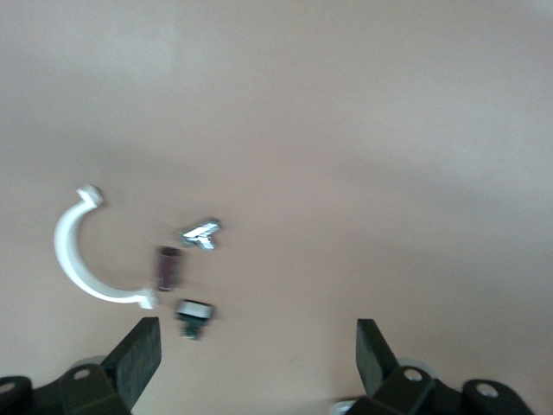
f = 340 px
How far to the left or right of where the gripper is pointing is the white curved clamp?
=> left 299 millimeters
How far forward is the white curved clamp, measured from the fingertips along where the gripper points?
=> around 324 millimeters
